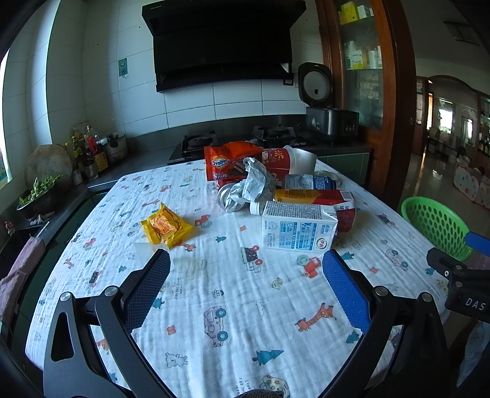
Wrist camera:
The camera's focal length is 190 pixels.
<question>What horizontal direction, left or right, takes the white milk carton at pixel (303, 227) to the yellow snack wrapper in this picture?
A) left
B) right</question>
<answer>A</answer>
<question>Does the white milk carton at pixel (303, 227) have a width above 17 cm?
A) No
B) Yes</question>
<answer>A</answer>
